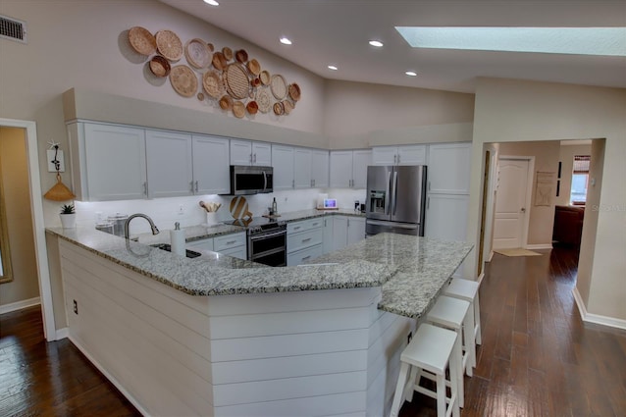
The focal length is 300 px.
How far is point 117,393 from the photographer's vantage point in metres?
2.33

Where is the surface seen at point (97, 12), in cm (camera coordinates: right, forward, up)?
(-222, 311, 203)

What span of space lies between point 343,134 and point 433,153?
2137mm

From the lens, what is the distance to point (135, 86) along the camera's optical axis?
11.4 ft

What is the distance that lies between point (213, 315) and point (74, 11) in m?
3.47

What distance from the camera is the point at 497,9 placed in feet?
6.46

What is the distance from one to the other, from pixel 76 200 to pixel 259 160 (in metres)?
2.30

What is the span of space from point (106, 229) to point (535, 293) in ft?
18.5

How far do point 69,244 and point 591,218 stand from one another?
19.1 ft

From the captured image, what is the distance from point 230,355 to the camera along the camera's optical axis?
1434 millimetres

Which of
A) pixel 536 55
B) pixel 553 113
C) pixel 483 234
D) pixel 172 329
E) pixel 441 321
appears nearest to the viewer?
pixel 172 329

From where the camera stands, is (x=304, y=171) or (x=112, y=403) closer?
(x=112, y=403)

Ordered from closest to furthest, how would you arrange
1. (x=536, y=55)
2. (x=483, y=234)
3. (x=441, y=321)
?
(x=441, y=321)
(x=536, y=55)
(x=483, y=234)

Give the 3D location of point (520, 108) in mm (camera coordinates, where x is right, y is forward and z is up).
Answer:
(2576, 3742, 1243)

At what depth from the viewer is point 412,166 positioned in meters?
4.65

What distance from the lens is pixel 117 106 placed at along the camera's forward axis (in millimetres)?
2981

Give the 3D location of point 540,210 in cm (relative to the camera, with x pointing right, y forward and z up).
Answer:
(530, 704, -4)

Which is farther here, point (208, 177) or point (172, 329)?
point (208, 177)

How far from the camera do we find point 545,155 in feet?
22.3

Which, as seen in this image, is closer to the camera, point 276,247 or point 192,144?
point 192,144

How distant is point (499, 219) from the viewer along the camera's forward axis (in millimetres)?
6965

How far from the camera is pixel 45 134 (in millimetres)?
2888

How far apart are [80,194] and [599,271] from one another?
5632 mm
